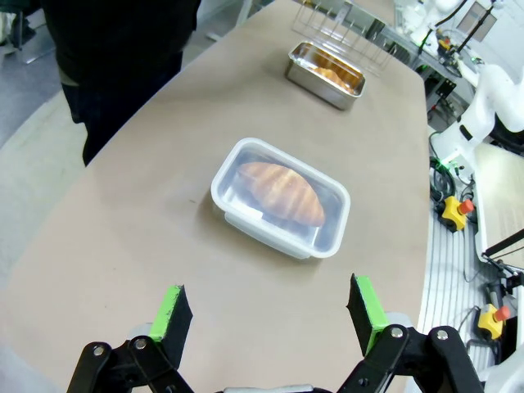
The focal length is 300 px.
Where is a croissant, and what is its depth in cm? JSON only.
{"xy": [286, 196], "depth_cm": 42.1}
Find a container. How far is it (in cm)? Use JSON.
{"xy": [291, 212], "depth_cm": 42.3}
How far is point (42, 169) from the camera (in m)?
1.24
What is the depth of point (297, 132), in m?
0.56
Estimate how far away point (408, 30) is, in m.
1.67
